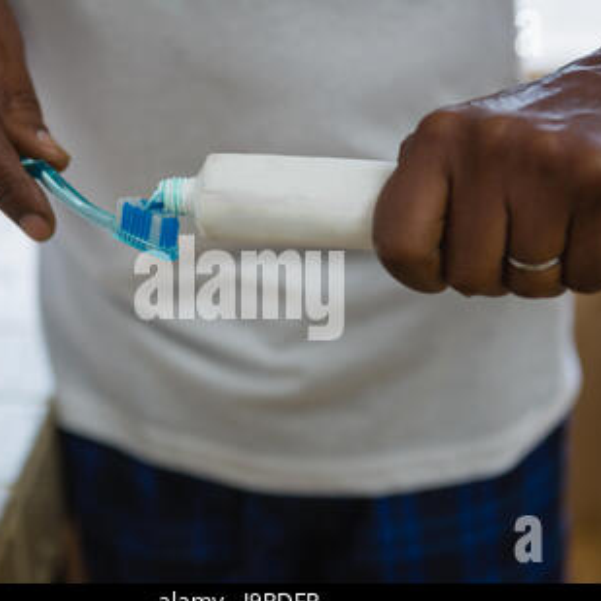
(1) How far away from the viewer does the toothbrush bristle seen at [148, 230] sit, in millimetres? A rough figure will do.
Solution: The depth of the toothbrush bristle seen at [148, 230] is 581 millimeters.
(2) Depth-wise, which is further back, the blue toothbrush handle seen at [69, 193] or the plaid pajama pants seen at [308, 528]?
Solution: In terms of distance to the camera, between the blue toothbrush handle seen at [69, 193] and the plaid pajama pants seen at [308, 528] the larger belongs to the plaid pajama pants.
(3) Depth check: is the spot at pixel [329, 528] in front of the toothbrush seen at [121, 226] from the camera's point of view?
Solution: No
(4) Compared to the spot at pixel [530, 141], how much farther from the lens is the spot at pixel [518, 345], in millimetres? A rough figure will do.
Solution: Seen from the camera, the spot at pixel [518, 345] lies further off than the spot at pixel [530, 141] by about 266 millimeters.
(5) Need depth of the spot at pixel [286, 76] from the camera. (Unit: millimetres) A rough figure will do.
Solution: The estimated depth of the spot at pixel [286, 76] from the camera is 697 millimeters.
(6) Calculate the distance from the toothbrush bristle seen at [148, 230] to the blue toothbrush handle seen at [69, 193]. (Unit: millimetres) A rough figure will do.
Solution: The distance of the toothbrush bristle seen at [148, 230] from the blue toothbrush handle seen at [69, 193] is about 55 millimeters.
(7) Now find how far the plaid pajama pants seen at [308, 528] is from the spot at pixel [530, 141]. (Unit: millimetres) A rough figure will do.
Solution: The spot at pixel [530, 141] and the plaid pajama pants seen at [308, 528] are 371 millimeters apart.
